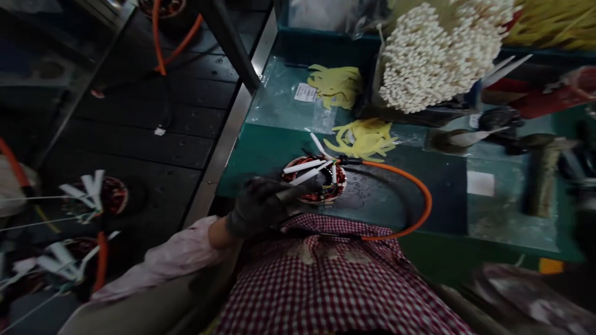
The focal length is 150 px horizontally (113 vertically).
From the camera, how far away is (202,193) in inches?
12.88

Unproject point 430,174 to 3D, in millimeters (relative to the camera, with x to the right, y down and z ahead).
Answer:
(284, 16, 307)

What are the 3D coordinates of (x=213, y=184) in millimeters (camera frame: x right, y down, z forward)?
(-184, 48, 328)

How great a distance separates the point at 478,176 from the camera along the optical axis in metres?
0.297

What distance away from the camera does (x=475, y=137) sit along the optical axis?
25.8 cm

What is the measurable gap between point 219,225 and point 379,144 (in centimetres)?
37.4

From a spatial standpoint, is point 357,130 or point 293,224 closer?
point 357,130

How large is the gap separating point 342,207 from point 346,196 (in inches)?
1.15

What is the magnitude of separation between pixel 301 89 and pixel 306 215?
1.381 feet

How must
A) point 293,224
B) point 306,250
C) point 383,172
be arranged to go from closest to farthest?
point 306,250, point 383,172, point 293,224

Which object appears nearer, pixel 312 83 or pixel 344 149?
pixel 344 149

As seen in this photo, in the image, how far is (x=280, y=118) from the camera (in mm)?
336

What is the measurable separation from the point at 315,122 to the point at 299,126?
38mm

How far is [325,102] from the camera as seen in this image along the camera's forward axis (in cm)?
34.0

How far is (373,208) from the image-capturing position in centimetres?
30.1

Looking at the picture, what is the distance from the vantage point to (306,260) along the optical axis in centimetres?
22.4

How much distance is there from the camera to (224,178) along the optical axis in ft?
1.064

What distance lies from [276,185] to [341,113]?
0.909 feet

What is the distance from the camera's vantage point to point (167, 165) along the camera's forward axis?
1.131ft

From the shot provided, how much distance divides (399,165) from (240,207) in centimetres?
32.8

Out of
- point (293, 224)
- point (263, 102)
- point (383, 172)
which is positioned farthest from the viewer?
point (293, 224)

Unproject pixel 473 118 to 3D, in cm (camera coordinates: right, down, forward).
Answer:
(39.1, -14.5, 32.1)

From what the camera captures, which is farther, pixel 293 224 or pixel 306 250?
pixel 293 224
